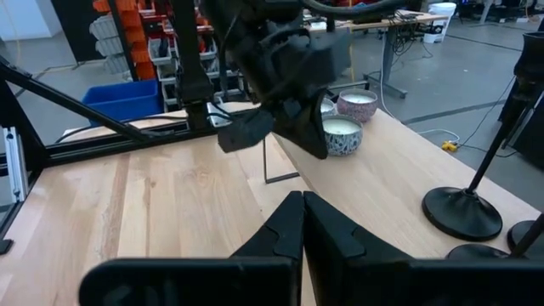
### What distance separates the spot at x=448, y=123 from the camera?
It's 253.3 centimeters away.

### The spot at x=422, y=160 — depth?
Looks like 35.3 centimeters.

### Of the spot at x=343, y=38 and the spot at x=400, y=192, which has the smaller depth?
The spot at x=343, y=38 is the nearer one.

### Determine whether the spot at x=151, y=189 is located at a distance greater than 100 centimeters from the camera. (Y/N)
N

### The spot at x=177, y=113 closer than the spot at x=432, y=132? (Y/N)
Y

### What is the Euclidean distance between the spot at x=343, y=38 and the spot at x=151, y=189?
roughly 46.7 centimeters

